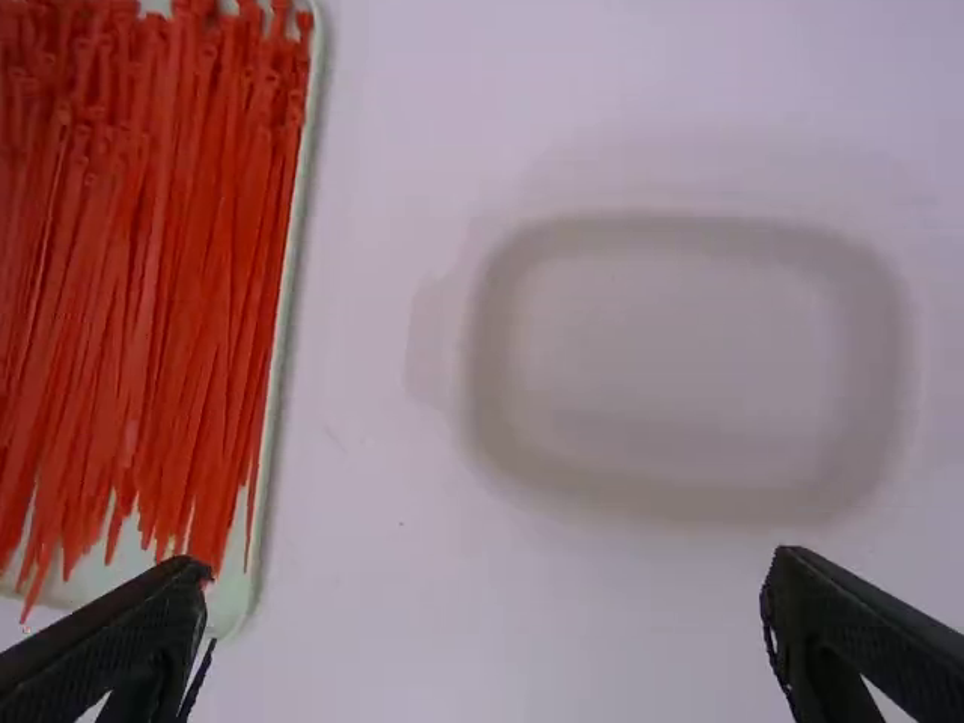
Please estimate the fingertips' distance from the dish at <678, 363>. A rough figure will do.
22 centimeters
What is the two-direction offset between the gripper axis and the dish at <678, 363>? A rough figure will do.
right by 9 centimeters; down by 5 centimeters
